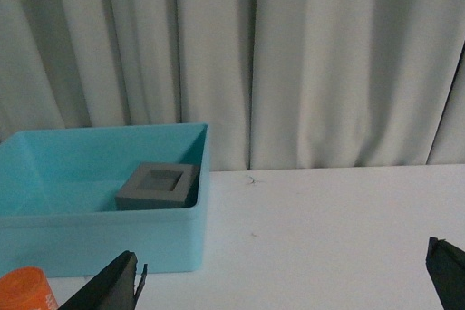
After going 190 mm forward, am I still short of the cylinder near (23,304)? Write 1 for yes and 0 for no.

0

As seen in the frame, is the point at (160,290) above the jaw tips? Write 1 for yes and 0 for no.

0.

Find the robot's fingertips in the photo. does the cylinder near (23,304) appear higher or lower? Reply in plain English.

The cylinder near (23,304) is lower in the photo.

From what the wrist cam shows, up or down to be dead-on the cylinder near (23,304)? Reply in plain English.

Camera frame says down.

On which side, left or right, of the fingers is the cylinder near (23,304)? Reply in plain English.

It's left for the cylinder near (23,304).

